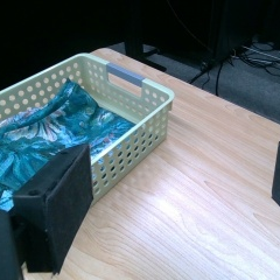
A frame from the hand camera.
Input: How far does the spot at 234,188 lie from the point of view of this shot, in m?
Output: Depth: 0.339 meters.
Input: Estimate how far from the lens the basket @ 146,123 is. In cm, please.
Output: It's roughly 32.9 centimeters from the lens.
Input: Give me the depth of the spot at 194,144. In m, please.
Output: Approximately 0.401 meters.
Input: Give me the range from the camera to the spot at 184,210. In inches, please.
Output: I'd say 12.7 inches.
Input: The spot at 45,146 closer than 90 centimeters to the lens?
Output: yep
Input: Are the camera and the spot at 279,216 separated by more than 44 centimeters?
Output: nope
